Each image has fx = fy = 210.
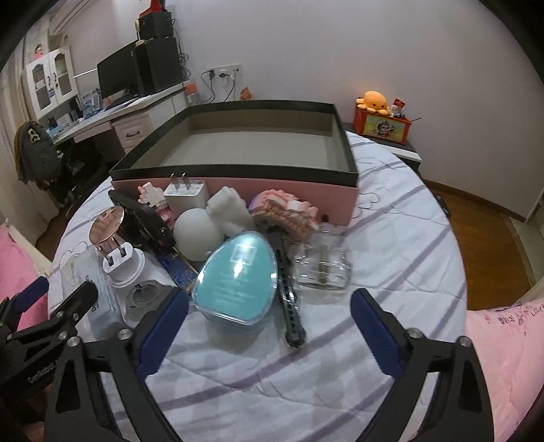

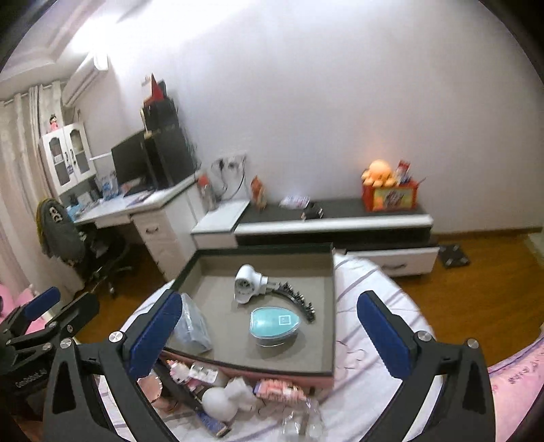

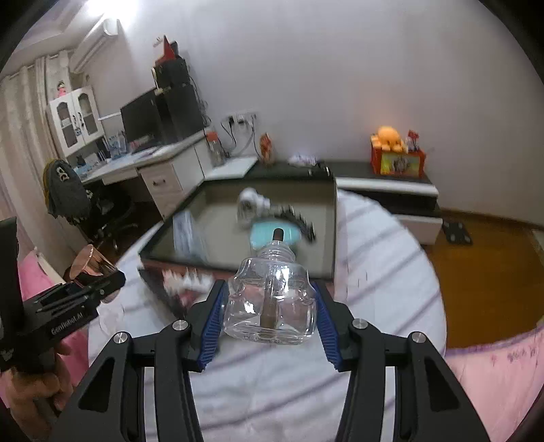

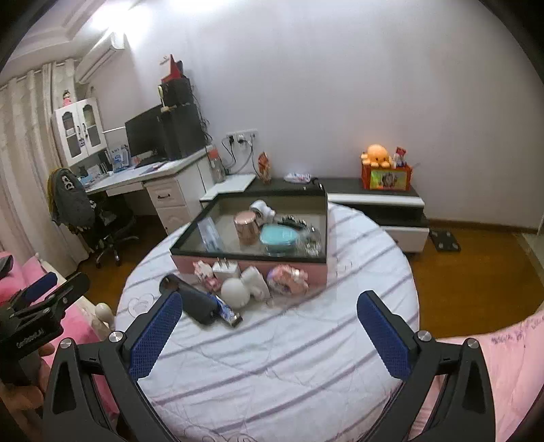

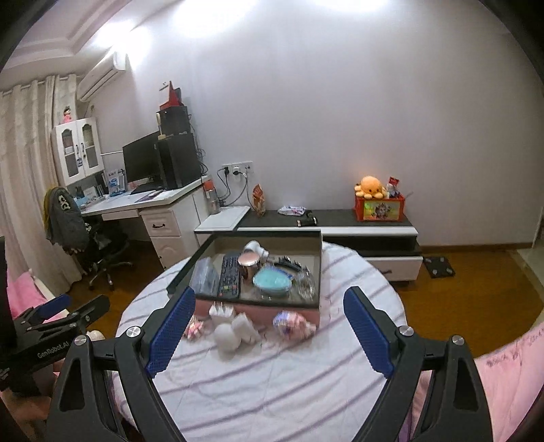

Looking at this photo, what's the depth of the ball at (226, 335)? 0.280 m
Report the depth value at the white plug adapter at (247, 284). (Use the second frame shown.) 0.349 m
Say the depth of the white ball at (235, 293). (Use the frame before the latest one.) 0.289 m
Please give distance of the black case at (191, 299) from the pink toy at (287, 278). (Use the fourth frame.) 0.153 m
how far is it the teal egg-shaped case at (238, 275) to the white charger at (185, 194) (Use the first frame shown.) 0.091 m
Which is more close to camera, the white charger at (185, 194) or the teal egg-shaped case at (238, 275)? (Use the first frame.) the teal egg-shaped case
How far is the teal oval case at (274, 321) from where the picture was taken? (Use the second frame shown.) 0.273 m
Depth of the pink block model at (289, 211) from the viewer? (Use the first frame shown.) 0.157 m
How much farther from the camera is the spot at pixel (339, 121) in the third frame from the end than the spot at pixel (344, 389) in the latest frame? 0.933 m
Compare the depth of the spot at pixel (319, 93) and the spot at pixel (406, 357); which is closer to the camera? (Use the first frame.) the spot at pixel (406, 357)
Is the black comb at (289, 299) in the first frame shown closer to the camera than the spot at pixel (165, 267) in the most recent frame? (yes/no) yes
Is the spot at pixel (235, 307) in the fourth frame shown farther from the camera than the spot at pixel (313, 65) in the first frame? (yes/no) no
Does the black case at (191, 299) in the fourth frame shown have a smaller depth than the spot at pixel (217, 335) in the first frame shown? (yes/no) no
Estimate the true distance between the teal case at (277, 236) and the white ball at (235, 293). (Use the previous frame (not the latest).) 0.134 m
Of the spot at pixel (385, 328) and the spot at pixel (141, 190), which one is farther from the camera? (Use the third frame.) the spot at pixel (141, 190)
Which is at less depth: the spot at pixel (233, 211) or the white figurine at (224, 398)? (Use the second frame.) the white figurine at (224, 398)
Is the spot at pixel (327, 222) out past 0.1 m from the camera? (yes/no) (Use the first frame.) yes
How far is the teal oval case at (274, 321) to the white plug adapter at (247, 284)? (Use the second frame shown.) 0.094 m
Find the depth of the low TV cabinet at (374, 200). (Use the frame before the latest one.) 1.098 m
